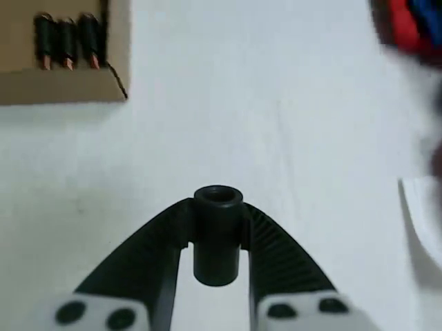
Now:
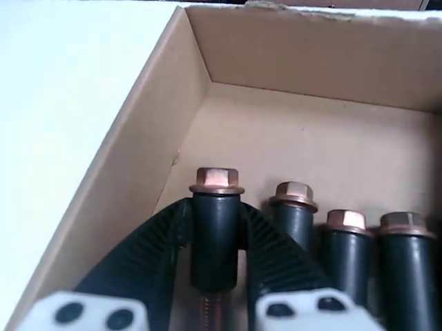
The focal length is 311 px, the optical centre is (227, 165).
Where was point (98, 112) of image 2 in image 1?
out of view
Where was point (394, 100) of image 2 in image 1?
out of view
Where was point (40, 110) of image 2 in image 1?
out of view
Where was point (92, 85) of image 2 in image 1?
out of view
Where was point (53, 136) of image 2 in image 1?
out of view
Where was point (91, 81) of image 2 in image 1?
out of view
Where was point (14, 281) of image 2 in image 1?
out of view
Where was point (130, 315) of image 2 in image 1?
on the gripper
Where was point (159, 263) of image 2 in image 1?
on the gripper
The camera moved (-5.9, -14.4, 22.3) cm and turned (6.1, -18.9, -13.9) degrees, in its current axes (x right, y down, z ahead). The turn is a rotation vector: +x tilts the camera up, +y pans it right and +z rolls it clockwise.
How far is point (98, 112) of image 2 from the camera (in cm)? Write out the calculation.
Match in image 1: out of view, so can't triangulate
Depth by eye: about 19.3 cm
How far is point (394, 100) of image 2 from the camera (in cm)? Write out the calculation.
Match in image 1: out of view, so can't triangulate
Depth by eye: about 15.4 cm
